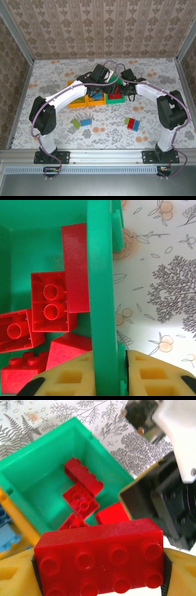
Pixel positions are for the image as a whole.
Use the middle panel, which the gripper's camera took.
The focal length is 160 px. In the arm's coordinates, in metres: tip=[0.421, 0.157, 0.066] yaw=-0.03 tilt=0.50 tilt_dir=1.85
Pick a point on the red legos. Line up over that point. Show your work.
Red legos: at (49, 306)
Spot straight below the gripper: (112, 358)
Error right in the picture: about -0.053 m
Error up in the picture: about 0.030 m
Picture right, in the arm's axes = (cos(yaw), sin(yaw)) = (cos(-0.03), sin(-0.03)) = (1.000, -0.030)
Picture up, in the arm's axes = (-sin(yaw), cos(yaw)) = (0.030, 1.000)
Move = error right * picture right + error up * picture up = -0.053 * (1.000, -0.030) + 0.030 * (0.030, 1.000) = (-0.052, 0.032) m
New position = tip + move = (0.421, 0.157) + (-0.052, 0.032) = (0.369, 0.189) m
Distance to move = sqrt((-0.052)^2 + 0.032^2) = 0.061 m
Already lined up (within 0.02 m)? 0.061 >= 0.02, so no
